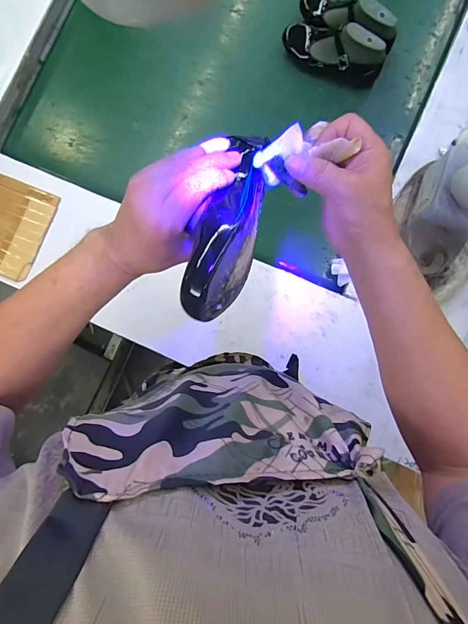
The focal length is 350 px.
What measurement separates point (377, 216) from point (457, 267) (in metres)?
0.44

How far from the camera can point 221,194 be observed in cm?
30.4

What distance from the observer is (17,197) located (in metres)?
0.74

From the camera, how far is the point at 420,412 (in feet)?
1.06

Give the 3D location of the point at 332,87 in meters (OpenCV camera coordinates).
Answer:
(0.216, -0.495, 0.775)

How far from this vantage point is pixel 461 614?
0.576 ft

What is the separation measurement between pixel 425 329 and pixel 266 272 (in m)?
0.39

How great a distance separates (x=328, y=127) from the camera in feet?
1.04

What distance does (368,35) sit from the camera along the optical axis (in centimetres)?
68.3

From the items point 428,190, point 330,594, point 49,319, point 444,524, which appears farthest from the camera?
point 428,190

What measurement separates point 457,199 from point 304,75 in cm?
45.7

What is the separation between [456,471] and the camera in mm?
309

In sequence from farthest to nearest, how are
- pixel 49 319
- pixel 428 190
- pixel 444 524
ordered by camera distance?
pixel 428 190, pixel 49 319, pixel 444 524

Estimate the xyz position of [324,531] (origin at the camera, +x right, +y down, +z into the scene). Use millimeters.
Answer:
(50, 123, 196)

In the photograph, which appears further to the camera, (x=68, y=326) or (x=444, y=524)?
(x=68, y=326)

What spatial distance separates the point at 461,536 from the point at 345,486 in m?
0.10

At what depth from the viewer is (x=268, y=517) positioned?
8.06 inches

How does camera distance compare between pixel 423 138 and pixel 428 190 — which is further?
pixel 423 138

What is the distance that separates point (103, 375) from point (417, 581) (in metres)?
1.10

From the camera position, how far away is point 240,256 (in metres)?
0.29

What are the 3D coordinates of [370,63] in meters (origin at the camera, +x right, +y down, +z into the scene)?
(0.274, -0.499, 0.707)

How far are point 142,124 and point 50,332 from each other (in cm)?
62.9

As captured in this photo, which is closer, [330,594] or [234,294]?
[330,594]
